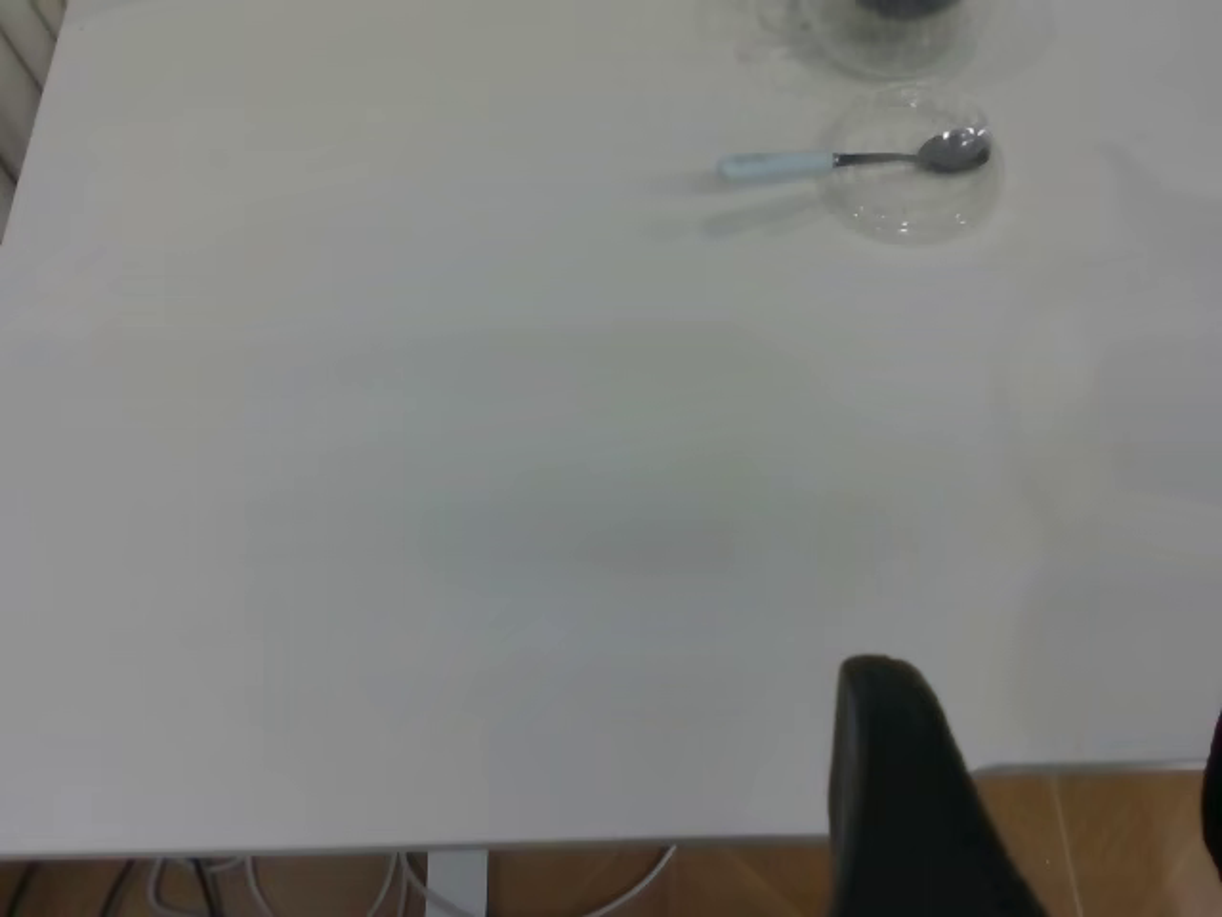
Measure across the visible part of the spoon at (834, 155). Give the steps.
Real size ≈ 13.2 cm
Edges: (720, 160), (989, 149)
Size in the image = √((989 − 720)² + (160 − 149)²) = 269 px
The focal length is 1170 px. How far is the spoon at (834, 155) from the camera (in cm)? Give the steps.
Distance from the camera = focal length × real size / size in the image = 1170 × 13.2 / 269 = 57.4 cm
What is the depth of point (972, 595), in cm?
48.1
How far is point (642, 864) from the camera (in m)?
0.954
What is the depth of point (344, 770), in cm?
45.6
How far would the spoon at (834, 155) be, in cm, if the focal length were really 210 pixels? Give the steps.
Distance from the camera = focal length × real size / size in the image = 210 × 13.2 / 269 = 10.3 cm
